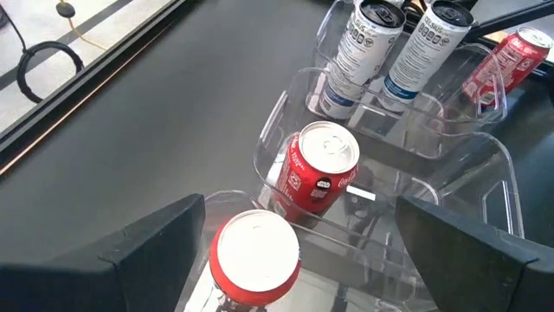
> The red can located at (255, 258) further away than pixel (415, 120)?
A: No
B: Yes
A
> If you measured from the camera, would pixel (174, 214) or pixel (110, 152) be closer?
A: pixel (174, 214)
B: pixel (110, 152)
A
> Tell me how far into the scene pixel (482, 278) sits, measured from the camera.
A: 6.9 cm
B: 3.6 cm
A
> camera to pixel (123, 13) longer than camera to pixel (232, 231)?
A: No
B: Yes
B
> I'd like the distance from the camera to pixel (314, 294).
A: 17.3 cm
B: 85.9 cm
C: 50.4 cm
D: 29.6 cm
D
> distance pixel (415, 120) and the red can located at (255, 258)
A: 38.1 cm
B: 68.3 cm
A
